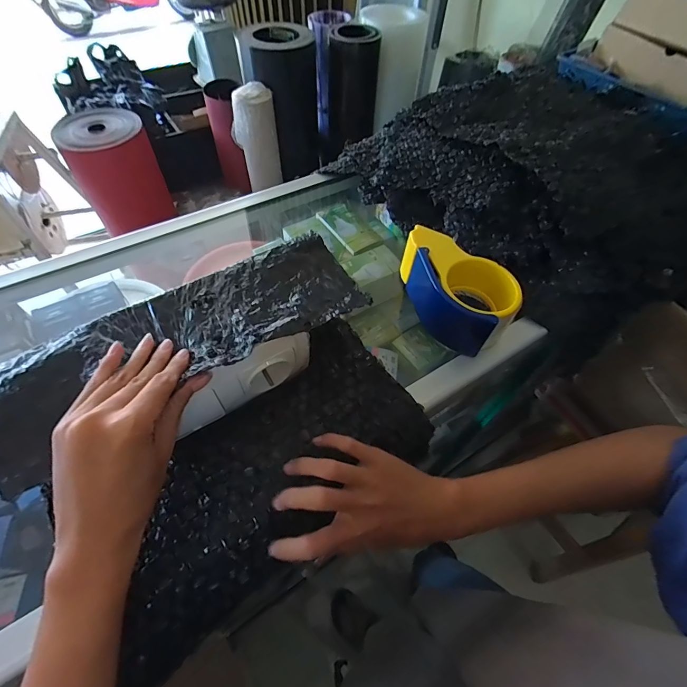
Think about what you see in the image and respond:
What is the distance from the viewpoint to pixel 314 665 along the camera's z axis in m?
1.149

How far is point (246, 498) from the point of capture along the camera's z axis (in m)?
0.289

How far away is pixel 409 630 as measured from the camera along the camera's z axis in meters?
0.423

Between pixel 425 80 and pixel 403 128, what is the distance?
1.688 meters

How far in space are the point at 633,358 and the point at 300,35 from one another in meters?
1.350

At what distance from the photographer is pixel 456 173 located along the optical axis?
46.9 cm

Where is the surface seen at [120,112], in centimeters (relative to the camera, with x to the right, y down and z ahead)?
(-68.9, -71.2, 112.0)

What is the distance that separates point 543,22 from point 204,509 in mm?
1282

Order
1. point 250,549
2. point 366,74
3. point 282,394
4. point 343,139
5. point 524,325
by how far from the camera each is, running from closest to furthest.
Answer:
point 250,549, point 282,394, point 524,325, point 366,74, point 343,139

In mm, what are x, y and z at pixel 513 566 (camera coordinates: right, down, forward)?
(626, 822, 1335)

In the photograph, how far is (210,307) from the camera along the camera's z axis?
30.0 centimetres

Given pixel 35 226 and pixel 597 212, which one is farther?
pixel 35 226

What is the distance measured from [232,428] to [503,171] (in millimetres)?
431

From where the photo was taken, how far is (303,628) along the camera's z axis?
3.877 feet

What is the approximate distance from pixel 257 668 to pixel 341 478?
1.210 meters

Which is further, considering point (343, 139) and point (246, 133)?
point (343, 139)

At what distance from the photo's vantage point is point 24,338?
16.61 inches

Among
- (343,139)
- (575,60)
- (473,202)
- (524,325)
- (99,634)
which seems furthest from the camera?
(343,139)

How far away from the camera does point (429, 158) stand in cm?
48.5

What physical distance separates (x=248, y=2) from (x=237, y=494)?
8.580 feet

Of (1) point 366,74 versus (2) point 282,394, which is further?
(1) point 366,74

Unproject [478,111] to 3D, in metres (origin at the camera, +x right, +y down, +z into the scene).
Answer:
(0.194, -0.334, 0.523)

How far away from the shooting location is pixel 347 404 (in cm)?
33.6
